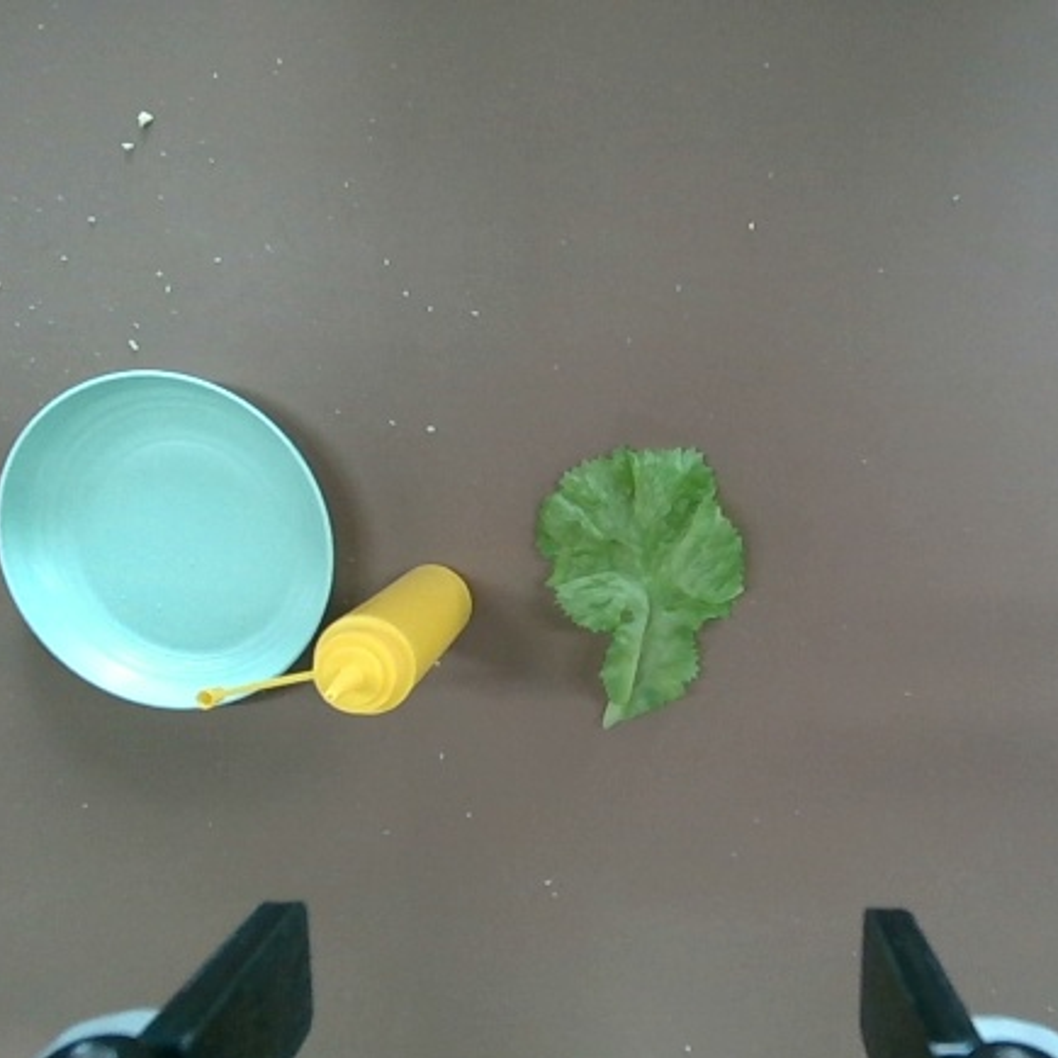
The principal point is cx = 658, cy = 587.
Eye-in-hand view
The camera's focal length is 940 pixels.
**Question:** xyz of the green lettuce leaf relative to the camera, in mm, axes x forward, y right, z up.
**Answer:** (547, -11, 27)

